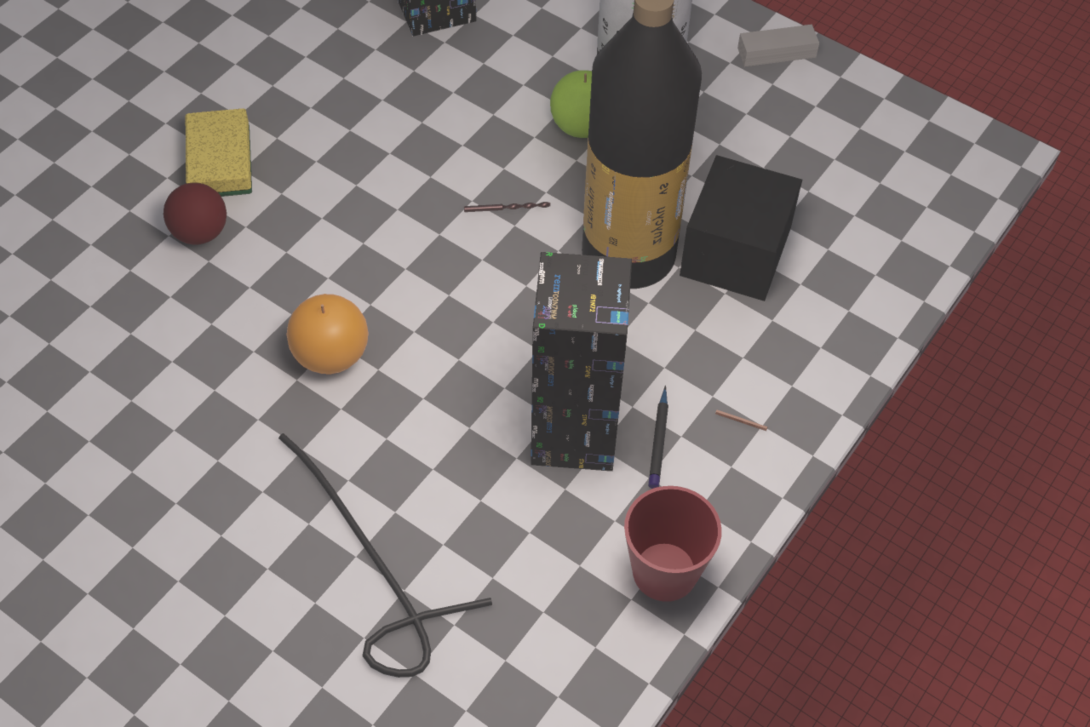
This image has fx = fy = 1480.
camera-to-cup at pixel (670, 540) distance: 1.20m
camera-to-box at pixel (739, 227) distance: 1.30m
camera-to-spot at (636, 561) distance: 1.13m
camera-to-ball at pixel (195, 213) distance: 1.33m
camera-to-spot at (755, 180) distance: 1.33m
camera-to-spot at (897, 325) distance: 1.34m
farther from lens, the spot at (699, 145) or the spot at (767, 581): the spot at (767, 581)
